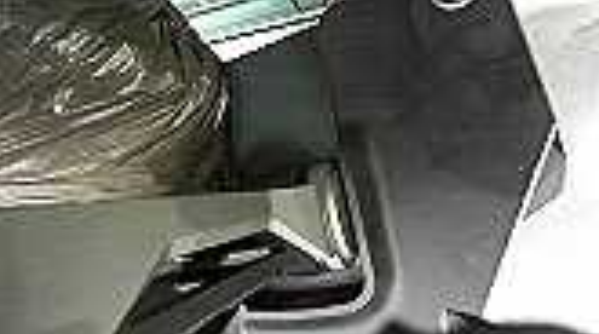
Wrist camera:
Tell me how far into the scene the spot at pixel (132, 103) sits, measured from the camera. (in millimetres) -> 288 mm
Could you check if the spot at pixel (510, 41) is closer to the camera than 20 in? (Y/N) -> Y
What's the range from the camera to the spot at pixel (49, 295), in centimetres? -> 11.0 cm
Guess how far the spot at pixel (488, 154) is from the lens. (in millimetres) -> 340 mm
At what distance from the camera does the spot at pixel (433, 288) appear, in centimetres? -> 34.4 cm
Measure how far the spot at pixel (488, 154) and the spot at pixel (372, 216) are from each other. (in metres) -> 0.136 m
